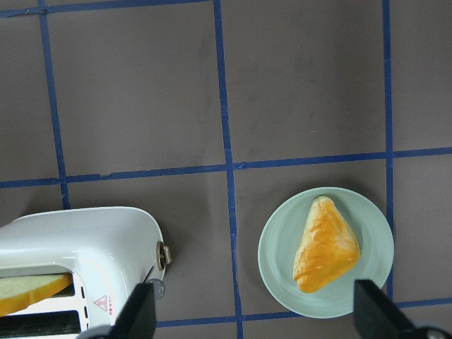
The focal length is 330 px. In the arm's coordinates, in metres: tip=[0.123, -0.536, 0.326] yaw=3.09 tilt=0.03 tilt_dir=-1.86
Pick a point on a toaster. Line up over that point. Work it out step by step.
Toaster: at (111, 250)
Going straight down, the gripper lands at: (234, 194)
Gap right in the image ≈ -0.134 m
Gap up in the image ≈ -0.036 m
Image right, in the arm's axes = (cos(yaw), sin(yaw)) = (cos(3.09), sin(3.09)) = (-0.999, 0.052)
Image up, in the arm's axes = (-sin(yaw), cos(yaw)) = (-0.052, -0.999)
Move = gap right × image right + gap up × image up = -0.134 × (-0.999, 0.052) + (-0.036) × (-0.052, -0.999) = (0.136, 0.029) m
Goal = tip + move = (0.123, -0.536) + (0.136, 0.029) = (0.259, -0.507) m
Length of the move = √(0.136² + 0.029²) = 0.139 m
Lined up to begin with (within 0.02 m)? 0.139 ≥ 0.02, so no
